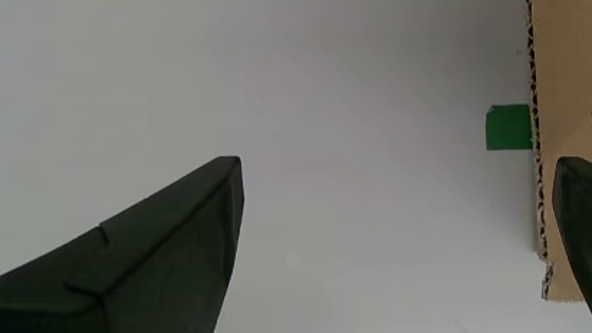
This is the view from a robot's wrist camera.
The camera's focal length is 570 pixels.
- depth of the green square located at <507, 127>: 0.317 m.
